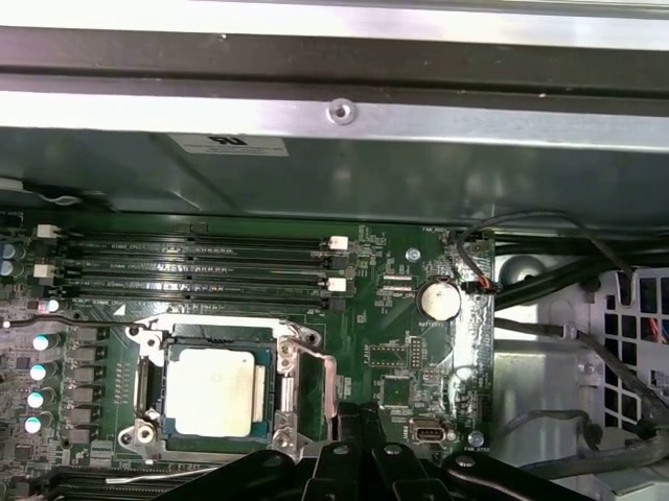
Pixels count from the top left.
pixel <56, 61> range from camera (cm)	7.3
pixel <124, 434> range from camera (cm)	21.3
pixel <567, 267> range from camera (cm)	22.8
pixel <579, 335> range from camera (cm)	22.8
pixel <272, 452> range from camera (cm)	10.6
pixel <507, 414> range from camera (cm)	22.7
